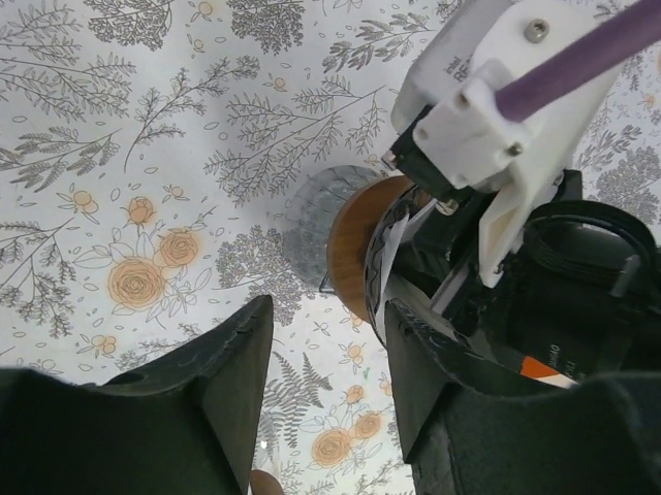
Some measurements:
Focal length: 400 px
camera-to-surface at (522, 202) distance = 10.8 cm
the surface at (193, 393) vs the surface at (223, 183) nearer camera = The surface at (193, 393)
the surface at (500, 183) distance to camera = 10.8 cm
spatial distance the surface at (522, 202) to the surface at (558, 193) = 4.9 cm
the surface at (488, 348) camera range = 14.6 cm
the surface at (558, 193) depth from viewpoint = 14.5 cm
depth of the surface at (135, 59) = 28.2 cm
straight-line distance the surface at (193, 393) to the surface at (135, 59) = 29.4 cm
